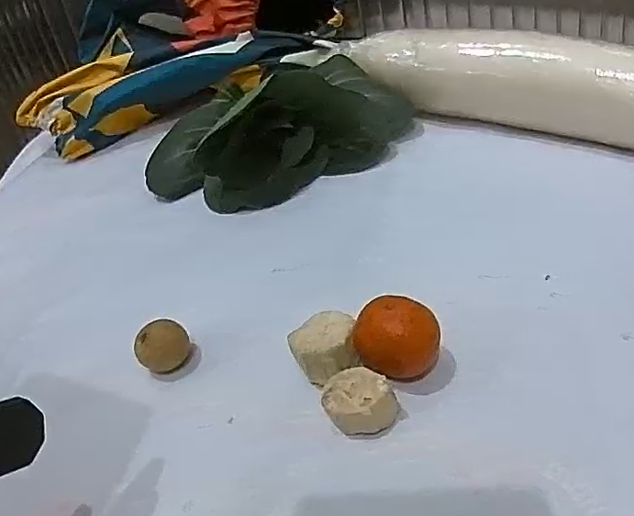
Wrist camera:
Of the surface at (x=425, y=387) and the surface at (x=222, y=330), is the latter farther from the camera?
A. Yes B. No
A. Yes
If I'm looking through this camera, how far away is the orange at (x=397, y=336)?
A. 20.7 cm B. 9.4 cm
A. 20.7 cm
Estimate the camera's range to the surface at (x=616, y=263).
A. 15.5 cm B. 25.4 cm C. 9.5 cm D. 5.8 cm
B. 25.4 cm
